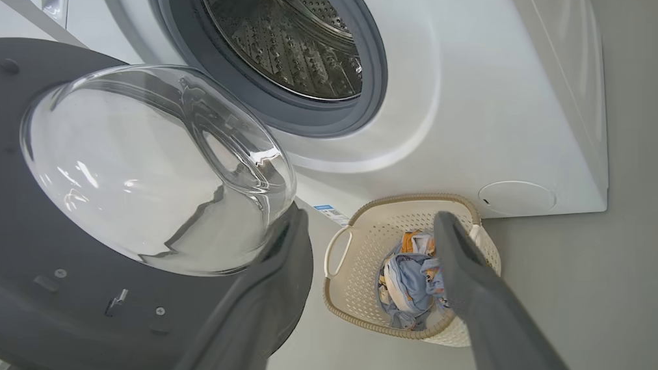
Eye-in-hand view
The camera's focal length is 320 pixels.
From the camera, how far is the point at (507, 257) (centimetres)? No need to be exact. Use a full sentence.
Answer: The distance between the camera and the point at (507, 257) comes out to 49 cm.
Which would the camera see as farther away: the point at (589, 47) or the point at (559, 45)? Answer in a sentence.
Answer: Looking at the point at (589, 47) and the point at (559, 45), the one further back is the point at (589, 47).
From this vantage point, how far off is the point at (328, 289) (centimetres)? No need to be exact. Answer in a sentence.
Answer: The image puts the point at (328, 289) at a depth of 56 cm.
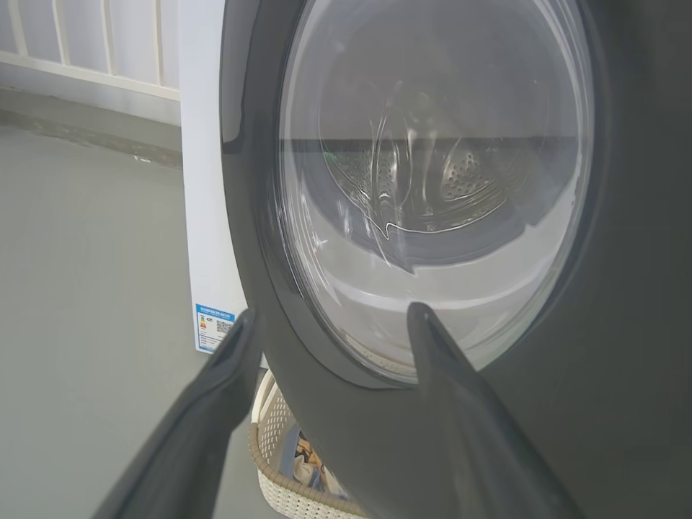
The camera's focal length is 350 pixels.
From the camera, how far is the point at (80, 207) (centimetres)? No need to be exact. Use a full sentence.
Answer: The distance between the camera and the point at (80, 207) comes out to 89 cm.
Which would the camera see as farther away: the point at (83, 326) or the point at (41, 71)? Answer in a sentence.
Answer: Looking at the point at (83, 326) and the point at (41, 71), the one further back is the point at (41, 71).
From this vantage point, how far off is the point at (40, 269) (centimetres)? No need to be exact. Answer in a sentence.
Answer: The image puts the point at (40, 269) at a depth of 72 cm.
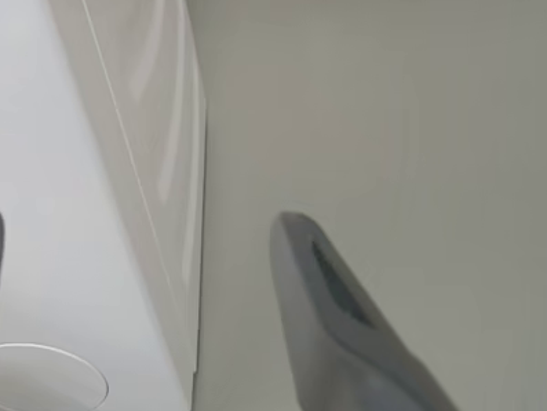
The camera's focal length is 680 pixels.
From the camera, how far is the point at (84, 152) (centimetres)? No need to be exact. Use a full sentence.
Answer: The distance between the camera and the point at (84, 152) comes out to 33 cm.
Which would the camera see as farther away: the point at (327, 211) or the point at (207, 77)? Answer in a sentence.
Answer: Looking at the point at (327, 211) and the point at (207, 77), the one further back is the point at (207, 77).
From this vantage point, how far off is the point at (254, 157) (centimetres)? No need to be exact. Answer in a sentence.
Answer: The image puts the point at (254, 157) at a depth of 74 cm.
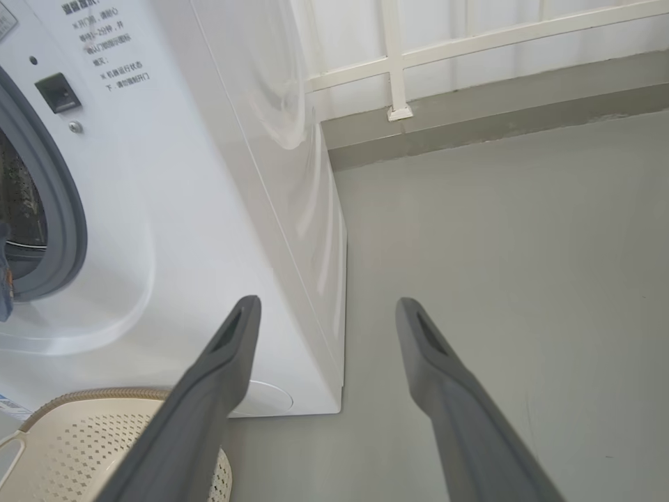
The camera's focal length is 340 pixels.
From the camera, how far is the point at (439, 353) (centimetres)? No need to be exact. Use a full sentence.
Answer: The distance between the camera and the point at (439, 353) comes out to 8 cm.
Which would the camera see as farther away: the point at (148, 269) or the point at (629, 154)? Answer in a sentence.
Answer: Looking at the point at (148, 269) and the point at (629, 154), the one further back is the point at (629, 154).
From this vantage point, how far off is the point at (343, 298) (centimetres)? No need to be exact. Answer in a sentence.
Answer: The image puts the point at (343, 298) at a depth of 58 cm.
